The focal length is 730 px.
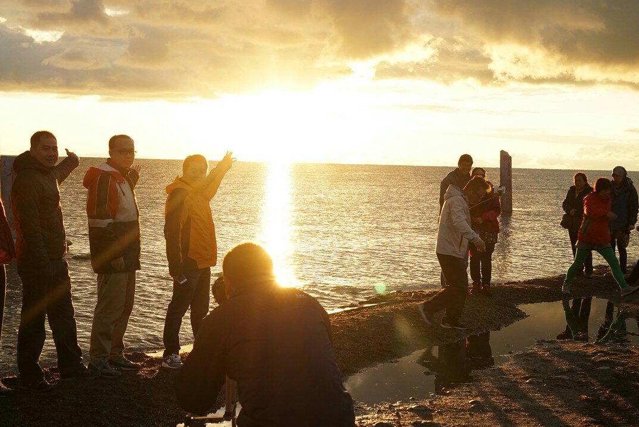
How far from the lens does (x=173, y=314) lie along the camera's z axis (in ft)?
26.5

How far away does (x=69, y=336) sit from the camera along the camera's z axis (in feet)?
24.2

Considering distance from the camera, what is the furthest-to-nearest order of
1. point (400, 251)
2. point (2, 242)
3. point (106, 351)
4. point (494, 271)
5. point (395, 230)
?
point (395, 230) > point (400, 251) > point (494, 271) > point (106, 351) > point (2, 242)

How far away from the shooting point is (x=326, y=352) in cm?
334

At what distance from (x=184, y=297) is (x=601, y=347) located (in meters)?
5.68

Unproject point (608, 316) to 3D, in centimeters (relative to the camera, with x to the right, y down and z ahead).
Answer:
(485, 173, 1213)

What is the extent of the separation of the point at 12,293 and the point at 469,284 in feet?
38.7

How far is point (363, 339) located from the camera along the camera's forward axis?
33.5ft

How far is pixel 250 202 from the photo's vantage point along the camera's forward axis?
65.4 m

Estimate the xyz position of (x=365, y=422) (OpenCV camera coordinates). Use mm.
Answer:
(439, 2005, 7022)

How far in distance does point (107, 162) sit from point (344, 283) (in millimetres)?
11827

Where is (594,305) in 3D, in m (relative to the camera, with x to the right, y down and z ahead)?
(4.98, 1.67, 13.11)

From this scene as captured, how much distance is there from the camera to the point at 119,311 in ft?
25.8

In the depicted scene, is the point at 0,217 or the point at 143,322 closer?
the point at 0,217

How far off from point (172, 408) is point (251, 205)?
5340 cm

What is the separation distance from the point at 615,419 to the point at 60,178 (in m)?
5.90

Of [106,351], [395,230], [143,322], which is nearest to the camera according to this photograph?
[106,351]

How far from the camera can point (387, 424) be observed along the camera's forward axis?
6.87 metres

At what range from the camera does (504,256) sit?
25.7 m

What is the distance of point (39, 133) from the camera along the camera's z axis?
22.7 feet

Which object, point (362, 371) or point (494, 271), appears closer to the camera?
point (362, 371)

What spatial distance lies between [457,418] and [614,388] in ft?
6.47

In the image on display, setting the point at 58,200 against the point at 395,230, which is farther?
the point at 395,230
